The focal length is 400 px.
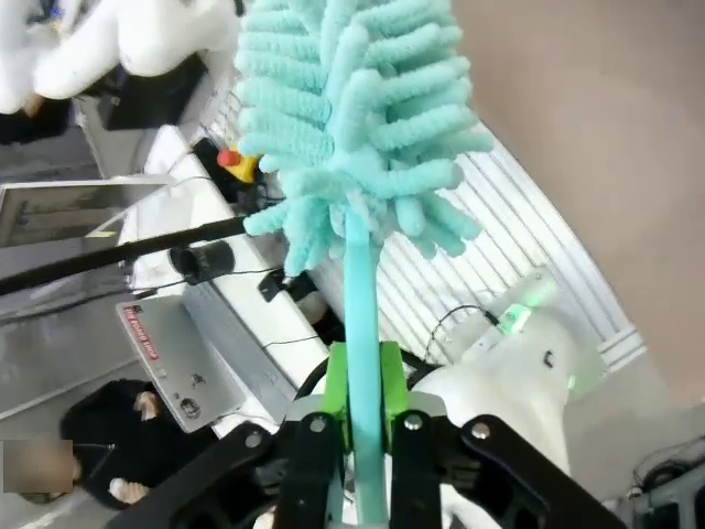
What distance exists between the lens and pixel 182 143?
882 millimetres

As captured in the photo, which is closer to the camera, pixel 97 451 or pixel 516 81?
pixel 516 81

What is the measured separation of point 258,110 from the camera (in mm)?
115

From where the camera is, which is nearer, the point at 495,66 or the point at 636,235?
the point at 636,235

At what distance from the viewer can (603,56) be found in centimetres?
36.5

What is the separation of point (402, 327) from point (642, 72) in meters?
0.61

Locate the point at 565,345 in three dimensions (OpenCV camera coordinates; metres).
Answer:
(0.331, 0.114, 0.551)

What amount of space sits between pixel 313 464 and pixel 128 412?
5.536ft

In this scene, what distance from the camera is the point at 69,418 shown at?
50.85 inches

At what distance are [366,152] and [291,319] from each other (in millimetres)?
718

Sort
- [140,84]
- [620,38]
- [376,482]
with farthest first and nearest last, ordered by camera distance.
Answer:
[140,84] → [620,38] → [376,482]

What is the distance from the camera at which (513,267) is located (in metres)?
0.63

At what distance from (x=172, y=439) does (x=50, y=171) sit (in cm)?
304.3

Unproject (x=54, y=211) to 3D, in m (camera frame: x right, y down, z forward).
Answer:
(-0.592, -0.121, 0.634)

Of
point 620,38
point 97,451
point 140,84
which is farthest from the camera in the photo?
point 140,84

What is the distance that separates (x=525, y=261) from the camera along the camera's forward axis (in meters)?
0.62

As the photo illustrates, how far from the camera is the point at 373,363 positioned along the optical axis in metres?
0.11

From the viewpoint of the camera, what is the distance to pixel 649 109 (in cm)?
35.1

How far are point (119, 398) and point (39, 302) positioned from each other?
4.501 feet

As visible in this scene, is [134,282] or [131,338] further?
[134,282]

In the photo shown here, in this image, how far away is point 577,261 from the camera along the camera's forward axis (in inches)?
22.17

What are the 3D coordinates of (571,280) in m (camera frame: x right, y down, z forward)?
(0.355, 0.014, 0.579)
